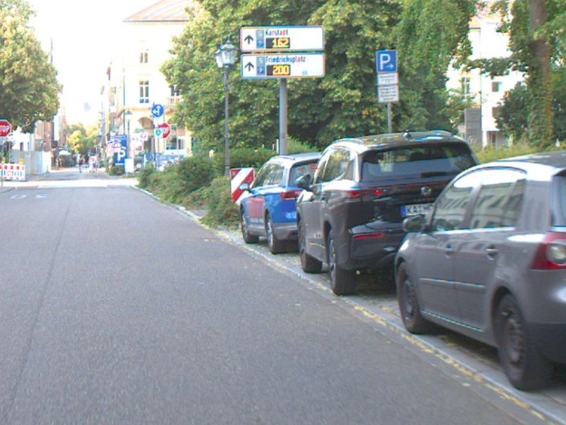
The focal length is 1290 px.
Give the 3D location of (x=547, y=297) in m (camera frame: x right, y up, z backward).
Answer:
(1.65, -0.50, -8.43)

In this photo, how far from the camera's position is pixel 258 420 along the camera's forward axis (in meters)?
7.58

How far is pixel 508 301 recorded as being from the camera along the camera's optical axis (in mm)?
9095

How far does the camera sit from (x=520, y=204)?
8820mm

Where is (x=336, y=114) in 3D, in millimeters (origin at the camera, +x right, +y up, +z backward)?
(2363, 4197, -58347)

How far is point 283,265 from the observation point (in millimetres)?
17990

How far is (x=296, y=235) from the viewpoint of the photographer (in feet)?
64.8

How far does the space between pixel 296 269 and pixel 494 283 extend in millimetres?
8107

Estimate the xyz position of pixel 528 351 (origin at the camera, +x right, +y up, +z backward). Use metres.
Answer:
(1.61, -0.88, -8.89)

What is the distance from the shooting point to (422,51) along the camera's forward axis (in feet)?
103

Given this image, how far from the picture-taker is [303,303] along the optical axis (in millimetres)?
13200

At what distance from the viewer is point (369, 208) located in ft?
44.3

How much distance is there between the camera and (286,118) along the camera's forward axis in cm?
5829
